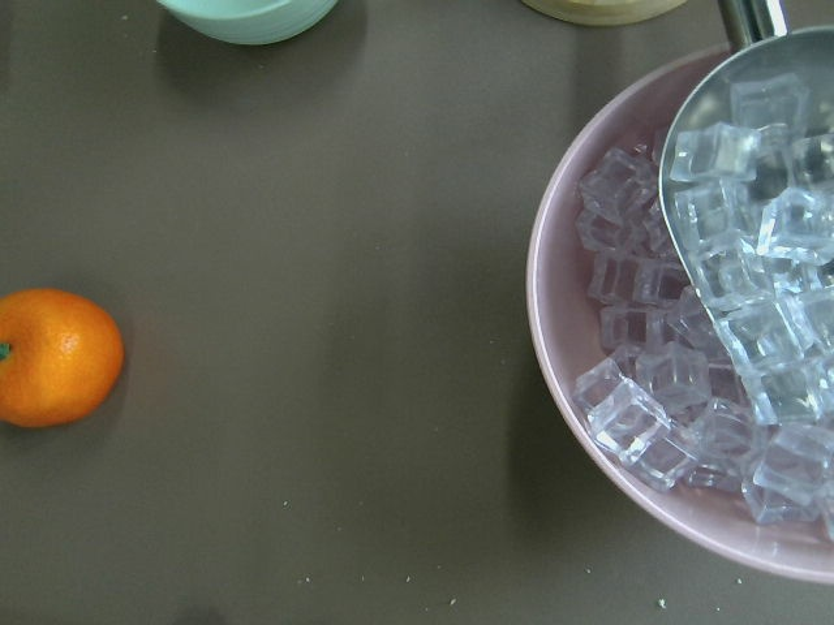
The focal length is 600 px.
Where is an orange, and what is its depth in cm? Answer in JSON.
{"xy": [56, 358], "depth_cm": 29.2}
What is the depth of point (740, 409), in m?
0.237
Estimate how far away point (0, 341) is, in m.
0.292
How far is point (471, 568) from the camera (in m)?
0.301
